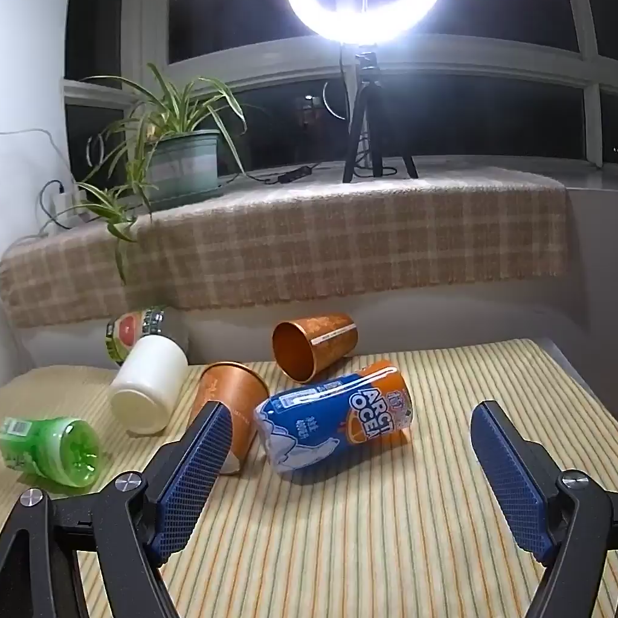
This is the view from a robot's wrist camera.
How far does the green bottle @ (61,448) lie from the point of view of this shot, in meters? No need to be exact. roughly 0.23 m
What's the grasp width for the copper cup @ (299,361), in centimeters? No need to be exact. roughly 6 cm
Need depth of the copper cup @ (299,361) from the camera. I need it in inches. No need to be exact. roughly 17 in
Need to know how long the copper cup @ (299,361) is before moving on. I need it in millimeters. roughly 98 mm
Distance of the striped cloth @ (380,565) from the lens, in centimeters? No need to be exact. roughly 20 cm
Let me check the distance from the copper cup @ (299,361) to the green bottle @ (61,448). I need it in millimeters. roughly 276 mm
